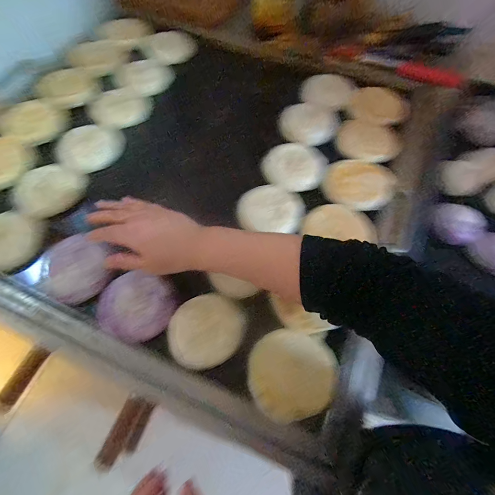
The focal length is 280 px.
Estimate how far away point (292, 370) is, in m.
0.371
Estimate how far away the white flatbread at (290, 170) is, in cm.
49.4
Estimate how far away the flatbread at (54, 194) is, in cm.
49.2
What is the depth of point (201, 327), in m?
0.371
